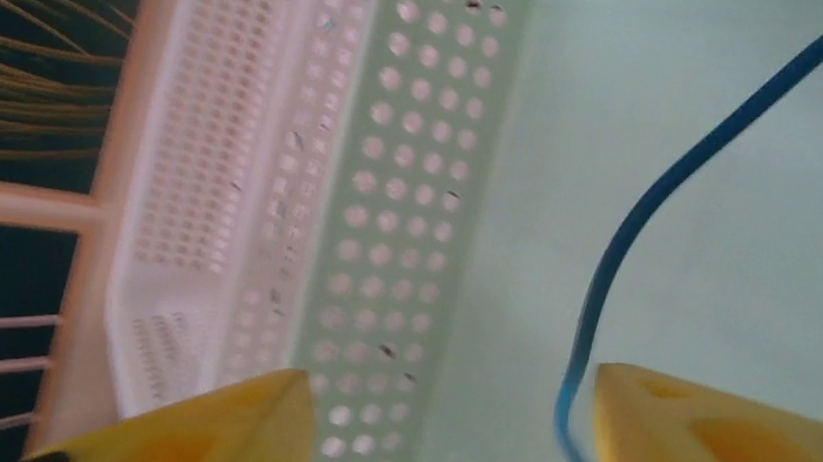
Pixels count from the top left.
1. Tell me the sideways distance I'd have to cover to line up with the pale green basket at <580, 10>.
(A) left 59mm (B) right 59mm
(B) right 59mm
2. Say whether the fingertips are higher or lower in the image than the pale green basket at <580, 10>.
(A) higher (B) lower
(B) lower
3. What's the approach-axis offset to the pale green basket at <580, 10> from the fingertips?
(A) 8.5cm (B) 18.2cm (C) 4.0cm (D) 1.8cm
(B) 18.2cm
